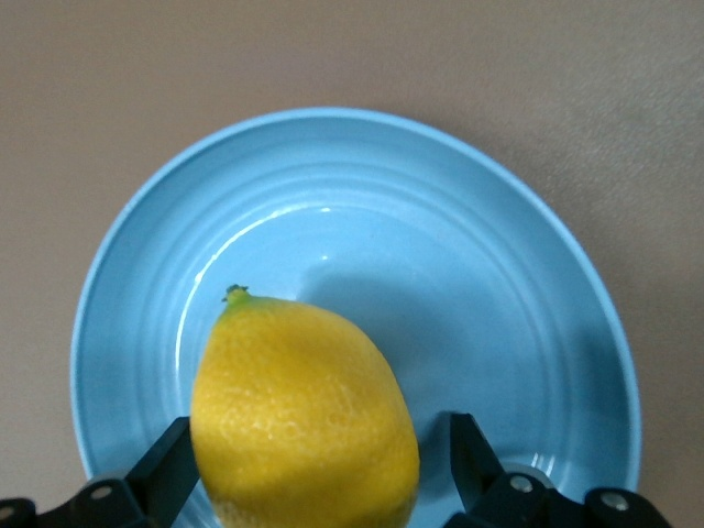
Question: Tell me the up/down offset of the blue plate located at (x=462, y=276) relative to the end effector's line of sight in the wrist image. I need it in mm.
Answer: up by 58

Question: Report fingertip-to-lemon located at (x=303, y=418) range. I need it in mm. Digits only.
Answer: 63

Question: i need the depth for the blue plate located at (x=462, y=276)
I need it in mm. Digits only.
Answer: 142

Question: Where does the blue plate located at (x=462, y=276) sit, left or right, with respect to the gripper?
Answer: right

